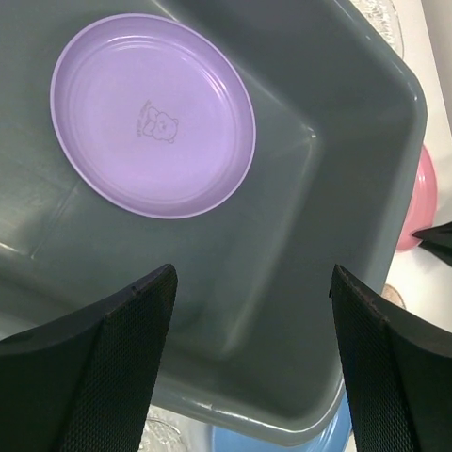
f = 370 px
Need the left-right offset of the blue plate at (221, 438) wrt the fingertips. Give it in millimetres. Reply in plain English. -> Seen from the wrist camera, the blue plate at (221, 438) is offset from the fingertips by 42 millimetres left.
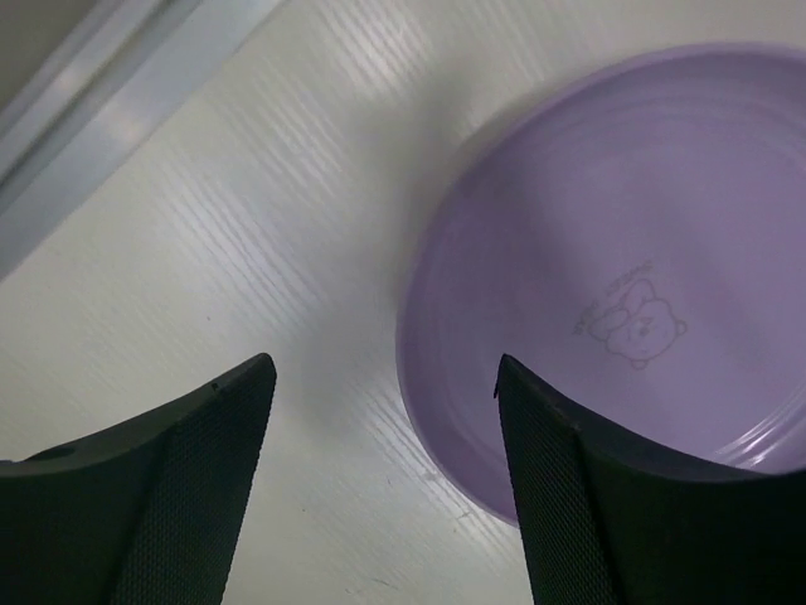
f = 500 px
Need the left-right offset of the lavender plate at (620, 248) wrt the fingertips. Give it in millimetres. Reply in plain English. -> Seen from the wrist camera, the lavender plate at (620, 248) is offset from the fingertips by 89 millimetres right.
